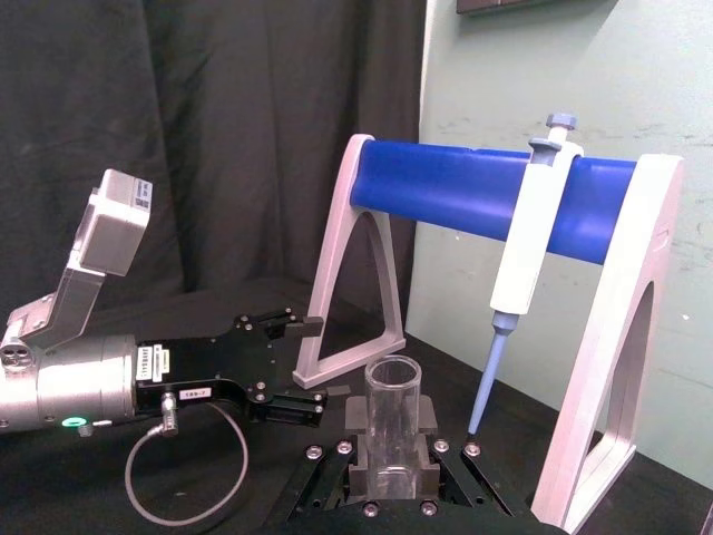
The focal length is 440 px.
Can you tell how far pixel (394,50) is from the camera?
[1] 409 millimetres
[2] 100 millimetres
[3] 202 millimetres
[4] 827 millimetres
4
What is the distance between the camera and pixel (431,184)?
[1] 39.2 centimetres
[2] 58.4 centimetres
1
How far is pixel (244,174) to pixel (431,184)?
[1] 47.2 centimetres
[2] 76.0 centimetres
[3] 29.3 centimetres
1
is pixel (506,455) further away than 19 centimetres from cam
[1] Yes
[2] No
1
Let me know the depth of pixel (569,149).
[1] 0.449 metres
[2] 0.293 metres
2
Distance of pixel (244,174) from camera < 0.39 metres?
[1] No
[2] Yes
1
